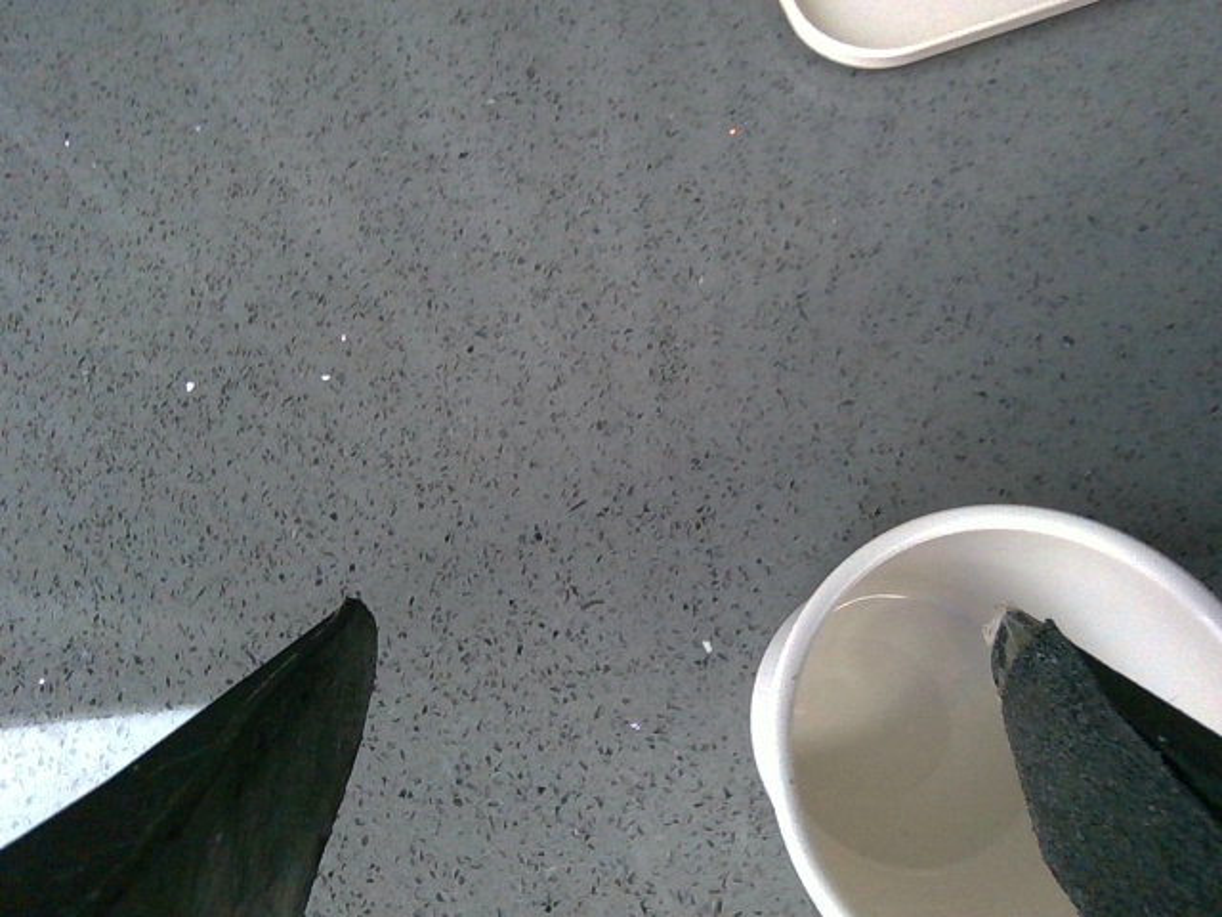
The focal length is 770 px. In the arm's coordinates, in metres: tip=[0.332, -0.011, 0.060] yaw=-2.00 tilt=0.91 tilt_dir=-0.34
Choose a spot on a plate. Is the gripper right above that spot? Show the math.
Plate: at (915, 29)
Spot straight below the gripper: (676, 714)
Offset right in the picture: about 0.094 m
Offset up in the picture: about 0.246 m
Picture right, in the arm's axes = (cos(yaw), sin(yaw)) = (cos(-2.00), sin(-2.00)) = (-0.416, -0.909)
Picture up, in the arm's axes = (-sin(yaw), cos(yaw)) = (0.909, -0.416)
Move = offset right * picture right + offset up * picture up = 0.094 * (-0.416, -0.909) + 0.246 * (0.909, -0.416) = (0.185, -0.188) m
Target = tip + move = (0.332, -0.011) + (0.185, -0.188) = (0.517, -0.199) m
Distance to move = sqrt(0.185^2 + (-0.188)^2) = 0.264 m
Lined up (within 0.02 m)? 0.264 >= 0.02, so no
